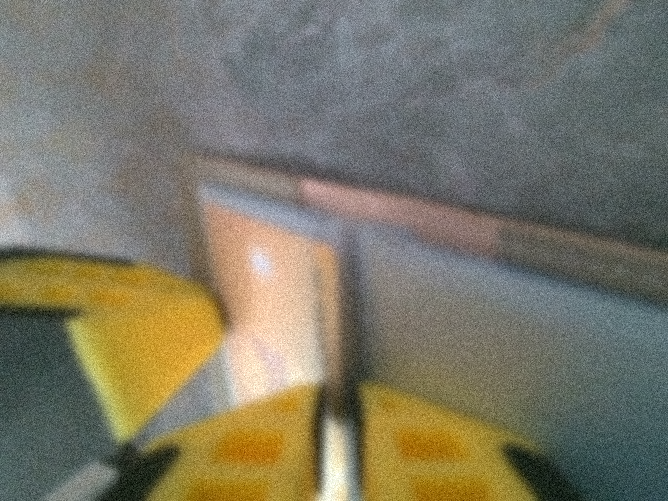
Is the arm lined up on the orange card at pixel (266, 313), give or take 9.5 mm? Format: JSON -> {"estimate": false}
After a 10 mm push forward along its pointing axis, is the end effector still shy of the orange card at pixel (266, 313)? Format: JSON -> {"estimate": true}
